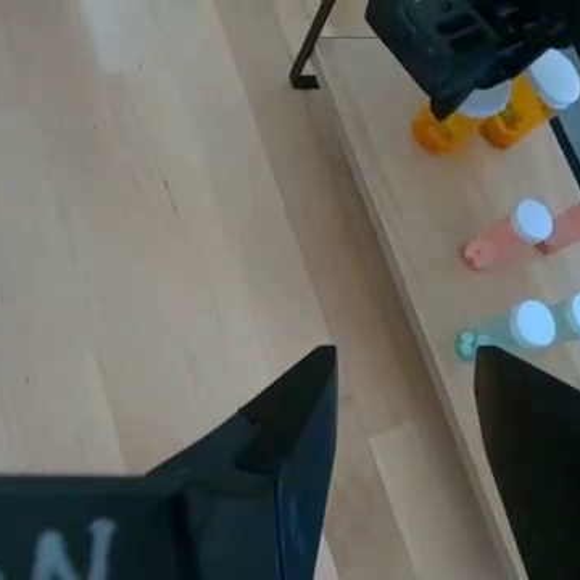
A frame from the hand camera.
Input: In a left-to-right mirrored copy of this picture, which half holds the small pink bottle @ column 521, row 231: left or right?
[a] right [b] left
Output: b
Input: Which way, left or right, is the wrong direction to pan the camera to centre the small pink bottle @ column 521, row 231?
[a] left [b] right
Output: a
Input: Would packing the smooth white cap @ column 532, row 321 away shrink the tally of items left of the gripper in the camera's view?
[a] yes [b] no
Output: b
